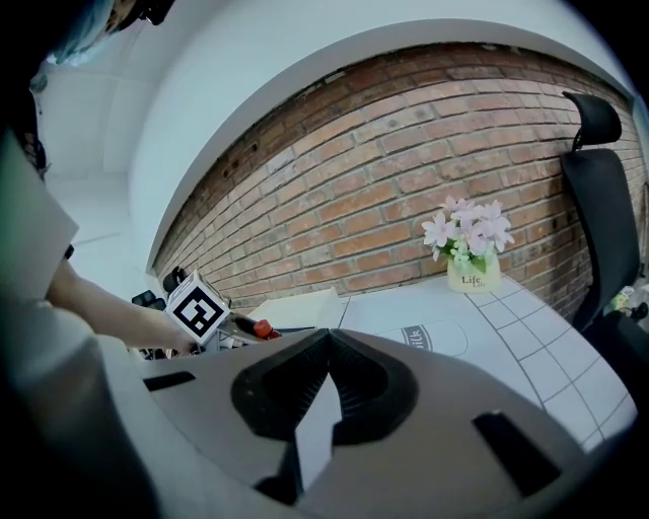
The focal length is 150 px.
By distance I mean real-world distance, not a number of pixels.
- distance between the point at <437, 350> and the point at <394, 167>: 16.5 inches
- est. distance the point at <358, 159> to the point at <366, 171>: 1.7 inches
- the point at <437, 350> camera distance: 7.3 inches
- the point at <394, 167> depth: 13.9 inches
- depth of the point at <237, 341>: 7.8 inches
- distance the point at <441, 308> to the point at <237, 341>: 15.0 inches
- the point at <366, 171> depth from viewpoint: 15.1 inches
